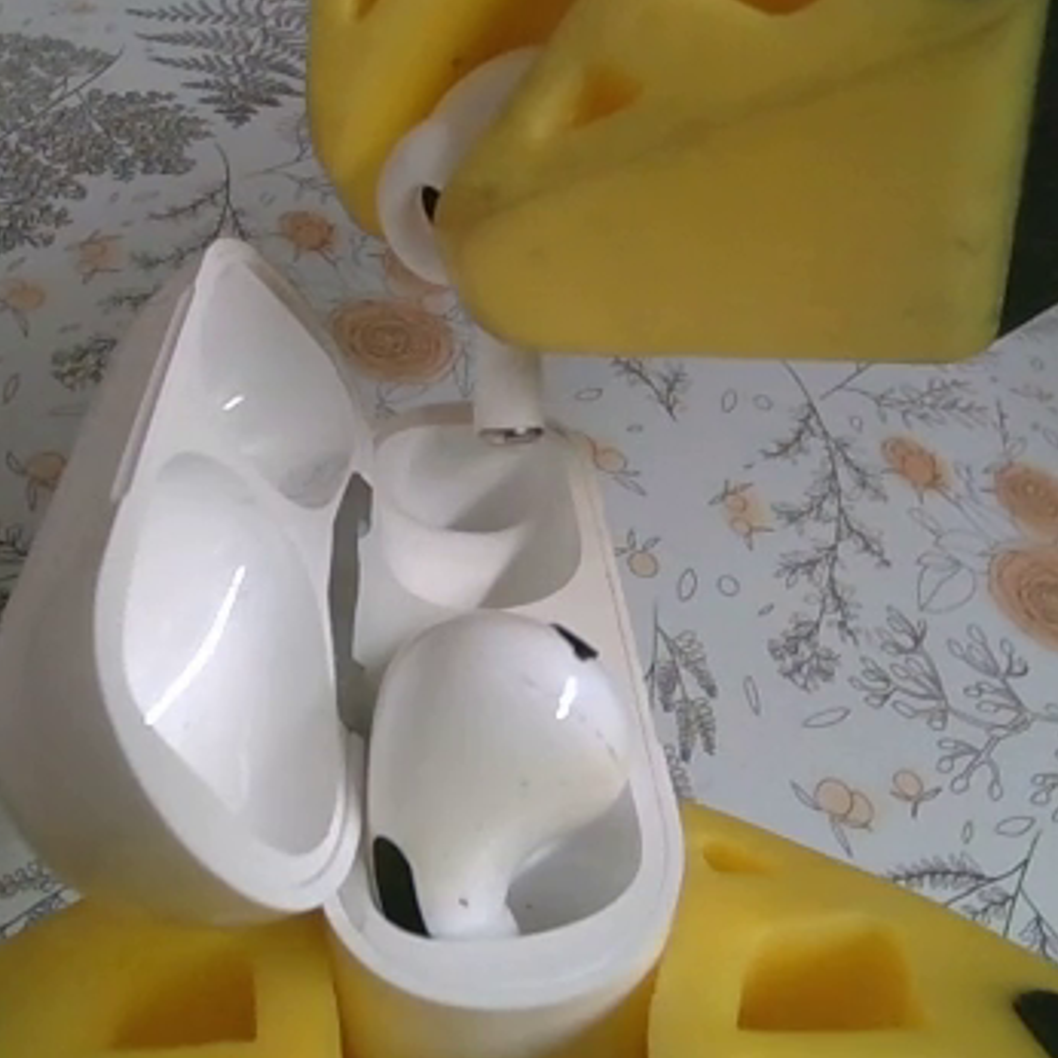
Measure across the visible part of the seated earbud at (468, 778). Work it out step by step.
Actual size ~ 1.5 cm
Endpoints: (368, 778), (628, 778)
Size in the image = 628 - 368 = 260 px
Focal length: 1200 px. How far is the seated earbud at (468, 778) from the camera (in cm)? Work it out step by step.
Distance = focal length * actual size / size in the image = 1200 * 1.5 / 260 = 6.9 cm
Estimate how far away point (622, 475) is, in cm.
33.2
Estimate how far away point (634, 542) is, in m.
0.314
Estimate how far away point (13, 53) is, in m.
0.428
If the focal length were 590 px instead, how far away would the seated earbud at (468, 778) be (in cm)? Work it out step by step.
Distance = focal length * actual size / size in the image = 590 * 1.5 / 260 = 3.4 cm
